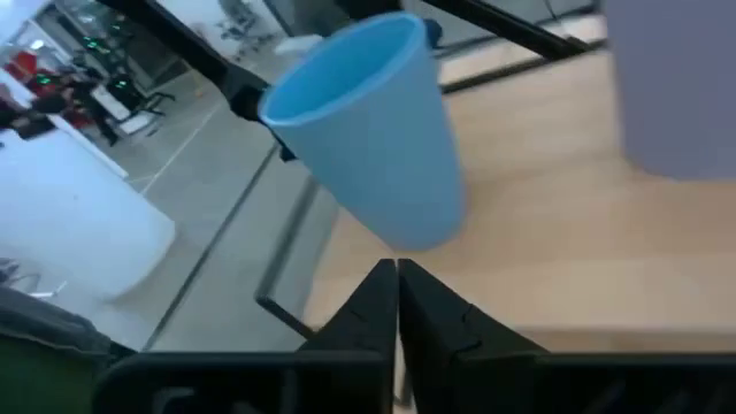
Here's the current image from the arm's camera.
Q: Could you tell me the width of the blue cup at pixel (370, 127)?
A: Approximately 68 millimeters
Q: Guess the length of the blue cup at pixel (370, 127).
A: Approximately 117 millimeters
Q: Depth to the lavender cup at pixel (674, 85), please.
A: Approximately 130 millimeters
